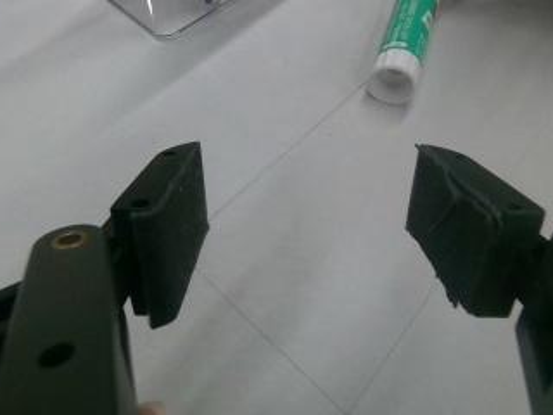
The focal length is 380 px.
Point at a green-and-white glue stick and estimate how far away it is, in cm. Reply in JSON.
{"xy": [396, 73], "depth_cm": 20.0}
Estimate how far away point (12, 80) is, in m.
0.187
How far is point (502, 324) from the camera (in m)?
0.159
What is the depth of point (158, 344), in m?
0.141
